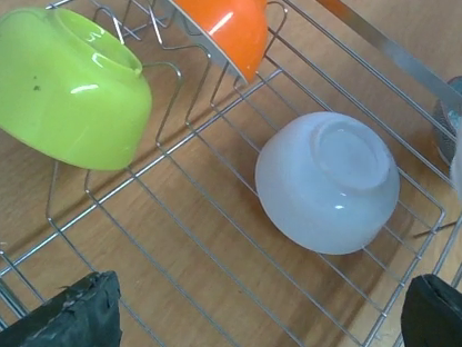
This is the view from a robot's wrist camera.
### Would you say the white bowl at column 327, row 179 is wider than 59 mm? Write 1 for yes and 0 for no.
1

### How far back from the lens is the rack at column 243, row 321 (mm)?
I'd say 298 mm.

### Give me the range from the camera to the white bowl at column 327, row 179. Use mm.
Roughly 294 mm from the viewpoint.

### Distance of the lime-yellow bowl at column 46, row 73 from the lens (mm)?
Approximately 215 mm.

